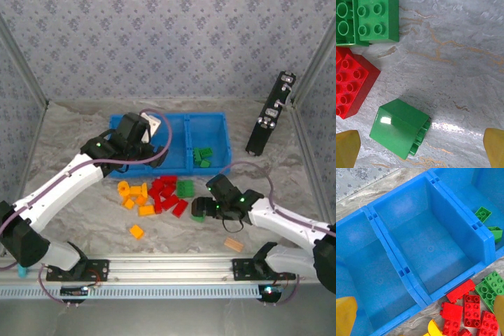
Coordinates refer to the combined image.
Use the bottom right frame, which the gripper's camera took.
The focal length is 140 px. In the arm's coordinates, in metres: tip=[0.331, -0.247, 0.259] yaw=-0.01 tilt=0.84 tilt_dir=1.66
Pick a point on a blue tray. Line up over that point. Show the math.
Blue tray: pixel (413, 283)
Going straight down, the gripper lands at: (435, 306)
Gap right in the picture: about -0.031 m
Gap up in the picture: about 0.035 m
Picture right, in the arm's axes = (cos(yaw), sin(yaw)) = (cos(-0.01), sin(-0.01)) = (1.000, -0.010)
Picture up, in the arm's axes = (-sin(yaw), cos(yaw)) = (0.010, 1.000)
Move = gap right * picture right + gap up * picture up = -0.031 * (1.000, -0.010) + 0.035 * (0.010, 1.000) = (-0.031, 0.035) m
Target = tip + move = (0.331, -0.247) + (-0.031, 0.035) = (0.300, -0.212) m
Length of the move = sqrt((-0.031)^2 + 0.035^2) = 0.047 m
Lined up before moving (within 0.02 m)? 0.047 >= 0.02, so no
